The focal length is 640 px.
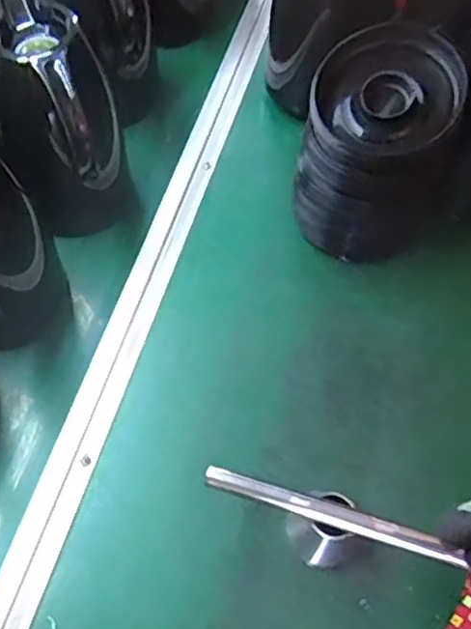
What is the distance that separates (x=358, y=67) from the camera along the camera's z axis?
630mm

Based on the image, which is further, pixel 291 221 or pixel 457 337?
pixel 291 221

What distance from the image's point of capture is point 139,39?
2.225 feet

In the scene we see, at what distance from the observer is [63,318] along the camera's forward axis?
65.2cm

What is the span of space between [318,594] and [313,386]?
18.4cm

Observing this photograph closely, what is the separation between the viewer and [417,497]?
56.4cm

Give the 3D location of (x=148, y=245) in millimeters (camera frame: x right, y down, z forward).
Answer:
(-97, -74, 711)

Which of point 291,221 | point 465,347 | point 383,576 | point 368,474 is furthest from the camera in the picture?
point 291,221

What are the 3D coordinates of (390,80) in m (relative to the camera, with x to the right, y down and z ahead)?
(0.130, -0.197, 0.596)

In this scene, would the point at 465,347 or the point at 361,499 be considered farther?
the point at 465,347

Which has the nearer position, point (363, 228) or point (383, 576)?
point (383, 576)

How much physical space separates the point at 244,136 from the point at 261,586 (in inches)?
19.64

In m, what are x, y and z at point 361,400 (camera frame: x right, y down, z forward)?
(0.113, 0.080, 0.599)

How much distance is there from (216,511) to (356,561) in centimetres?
12.0

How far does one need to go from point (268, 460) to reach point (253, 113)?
425 mm

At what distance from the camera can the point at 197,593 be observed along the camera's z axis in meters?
0.500

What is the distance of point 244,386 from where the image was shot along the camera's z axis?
24.14 inches

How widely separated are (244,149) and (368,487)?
40.6cm

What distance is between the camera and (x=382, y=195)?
60.0 cm

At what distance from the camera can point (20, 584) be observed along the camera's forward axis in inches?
19.66

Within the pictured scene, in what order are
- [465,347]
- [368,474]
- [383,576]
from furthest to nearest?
[465,347], [368,474], [383,576]

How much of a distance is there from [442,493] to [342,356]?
0.148m

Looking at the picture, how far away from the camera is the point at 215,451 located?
1.881 feet
